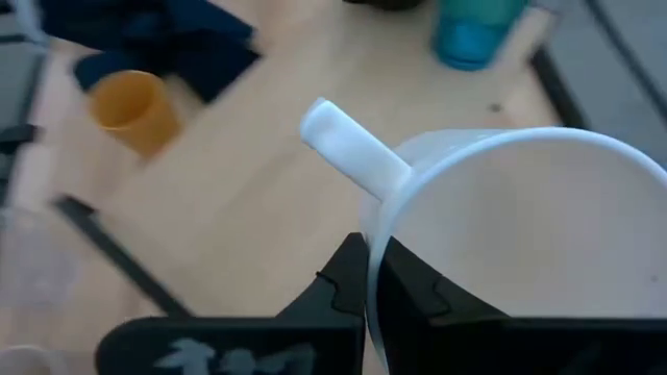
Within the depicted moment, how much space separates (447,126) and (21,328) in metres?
0.48

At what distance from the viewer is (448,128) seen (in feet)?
0.91

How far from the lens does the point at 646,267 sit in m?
0.10

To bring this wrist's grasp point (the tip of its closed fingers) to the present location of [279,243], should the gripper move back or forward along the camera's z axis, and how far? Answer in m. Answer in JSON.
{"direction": "forward", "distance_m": 0.131}

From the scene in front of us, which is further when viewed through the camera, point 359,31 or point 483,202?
point 359,31

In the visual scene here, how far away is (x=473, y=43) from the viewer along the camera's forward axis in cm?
28.6

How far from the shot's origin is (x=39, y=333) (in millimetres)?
358

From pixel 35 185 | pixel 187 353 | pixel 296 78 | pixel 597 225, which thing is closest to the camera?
pixel 187 353

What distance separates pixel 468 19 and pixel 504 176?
20.6 centimetres

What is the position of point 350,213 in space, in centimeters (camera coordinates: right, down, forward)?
(1.2, 1.7, 24.8)

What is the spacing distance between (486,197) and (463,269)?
0.099 feet

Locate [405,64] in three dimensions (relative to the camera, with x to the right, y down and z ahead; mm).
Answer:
(65, -115, 306)

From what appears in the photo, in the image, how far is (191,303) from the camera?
225 millimetres

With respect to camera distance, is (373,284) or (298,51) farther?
(298,51)

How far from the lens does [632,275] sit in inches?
4.27

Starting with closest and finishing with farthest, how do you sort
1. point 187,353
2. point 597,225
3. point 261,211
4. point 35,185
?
1. point 187,353
2. point 597,225
3. point 261,211
4. point 35,185

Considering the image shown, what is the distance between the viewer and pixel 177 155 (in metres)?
0.27

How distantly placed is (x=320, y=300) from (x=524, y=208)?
0.318 ft

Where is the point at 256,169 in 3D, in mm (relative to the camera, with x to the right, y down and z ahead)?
(-61, -17, 266)

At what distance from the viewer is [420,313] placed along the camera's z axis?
6.1cm

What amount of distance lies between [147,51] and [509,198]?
0.51m

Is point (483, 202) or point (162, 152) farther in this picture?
point (162, 152)

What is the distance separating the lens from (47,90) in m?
0.50

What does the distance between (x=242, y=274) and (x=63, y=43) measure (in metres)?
0.57

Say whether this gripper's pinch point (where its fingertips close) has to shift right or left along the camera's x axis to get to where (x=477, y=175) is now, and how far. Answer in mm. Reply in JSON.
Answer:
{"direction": "right", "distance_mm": 43}

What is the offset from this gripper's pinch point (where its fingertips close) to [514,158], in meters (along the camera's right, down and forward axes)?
(0.052, -0.030, 0.008)

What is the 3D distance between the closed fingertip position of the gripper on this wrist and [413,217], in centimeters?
3.1
